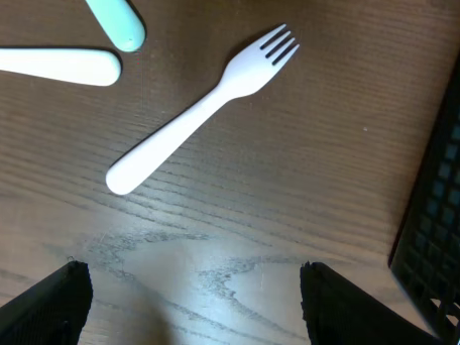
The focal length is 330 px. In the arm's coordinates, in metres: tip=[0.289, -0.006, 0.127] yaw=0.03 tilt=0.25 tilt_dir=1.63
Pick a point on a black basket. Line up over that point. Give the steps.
Black basket: at (453, 252)
Going straight down, the gripper lands at: (192, 171)
Error right in the image ~ 0.148 m
Error up in the image ~ -0.032 m
Image right, in the arm's axes = (cos(yaw), sin(yaw)) = (cos(0.03), sin(0.03)) = (1.000, 0.030)
Image up, in the arm's axes = (-sin(yaw), cos(yaw)) = (-0.030, 1.000)
Move = error right * image right + error up * image up = 0.148 * (1.000, 0.030) + (-0.032) * (-0.030, 1.000) = (0.149, -0.028) m
Goal = tip + move = (0.289, -0.006) + (0.149, -0.028) = (0.438, -0.034) m
Length of the move = sqrt(0.149**2 + (-0.028)**2) = 0.152 m
Lined up before the move (within 0.02 m)? 0.152 >= 0.02, so no
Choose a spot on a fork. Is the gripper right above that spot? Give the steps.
Fork: at (257, 63)
Going straight down, the gripper lands at: (192, 171)
Error right in the image ~ 0.040 m
Error up in the image ~ 0.073 m
Image right, in the arm's axes = (cos(yaw), sin(yaw)) = (cos(0.03), sin(0.03)) = (1.000, 0.030)
Image up, in the arm's axes = (-sin(yaw), cos(yaw)) = (-0.030, 1.000)
Move = error right * image right + error up * image up = 0.040 * (1.000, 0.030) + 0.073 * (-0.030, 1.000) = (0.038, 0.074) m
Goal = tip + move = (0.289, -0.006) + (0.038, 0.074) = (0.327, 0.068) m
Length of the move = sqrt(0.038**2 + 0.074**2) = 0.083 m
Lined up (within 0.02 m)? 0.083 >= 0.02, so no
